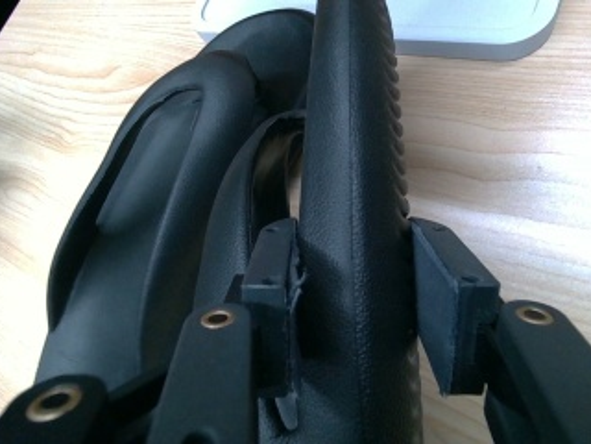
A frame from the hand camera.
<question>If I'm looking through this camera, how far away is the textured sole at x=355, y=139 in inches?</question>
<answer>3.8</answer>
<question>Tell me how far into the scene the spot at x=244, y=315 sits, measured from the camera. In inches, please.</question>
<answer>2.7</answer>
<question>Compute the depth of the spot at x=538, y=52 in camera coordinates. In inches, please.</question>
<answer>7.5</answer>
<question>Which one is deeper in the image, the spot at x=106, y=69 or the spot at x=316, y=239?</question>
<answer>spot at x=106, y=69</answer>
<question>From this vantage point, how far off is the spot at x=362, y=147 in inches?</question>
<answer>3.8</answer>
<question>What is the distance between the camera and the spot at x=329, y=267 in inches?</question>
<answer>3.4</answer>
